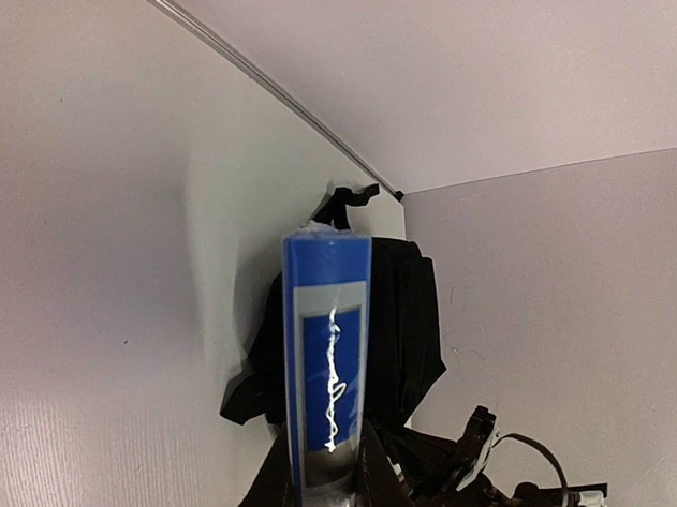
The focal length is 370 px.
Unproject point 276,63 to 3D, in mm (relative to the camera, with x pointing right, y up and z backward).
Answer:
(-97, 300, -519)

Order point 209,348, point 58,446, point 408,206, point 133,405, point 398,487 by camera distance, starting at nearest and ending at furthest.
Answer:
1. point 398,487
2. point 58,446
3. point 133,405
4. point 209,348
5. point 408,206

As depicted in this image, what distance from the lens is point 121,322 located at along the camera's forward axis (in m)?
0.28

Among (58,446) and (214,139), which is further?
(214,139)

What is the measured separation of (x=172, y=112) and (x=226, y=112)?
3.60 inches

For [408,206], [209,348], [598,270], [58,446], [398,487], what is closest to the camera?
[398,487]

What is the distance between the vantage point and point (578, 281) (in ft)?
2.55

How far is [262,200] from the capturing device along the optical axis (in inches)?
18.66

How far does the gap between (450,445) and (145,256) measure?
14.94 inches

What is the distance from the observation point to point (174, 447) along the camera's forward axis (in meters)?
0.30

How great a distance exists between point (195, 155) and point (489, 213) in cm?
78.9

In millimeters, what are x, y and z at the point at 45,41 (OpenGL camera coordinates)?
(-261, 189, -213)

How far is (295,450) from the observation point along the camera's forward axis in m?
0.07

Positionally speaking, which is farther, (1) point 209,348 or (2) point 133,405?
(1) point 209,348

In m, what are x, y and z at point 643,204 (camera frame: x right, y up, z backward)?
(0.789, 0.122, -0.713)

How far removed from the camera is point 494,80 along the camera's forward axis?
55.4 cm

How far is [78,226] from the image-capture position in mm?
251

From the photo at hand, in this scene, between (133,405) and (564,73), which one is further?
(564,73)

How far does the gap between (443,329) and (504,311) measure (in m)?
0.17

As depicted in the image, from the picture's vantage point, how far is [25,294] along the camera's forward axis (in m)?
0.20

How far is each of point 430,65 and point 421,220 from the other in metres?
0.54

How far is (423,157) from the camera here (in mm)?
836

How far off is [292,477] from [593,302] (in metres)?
0.94
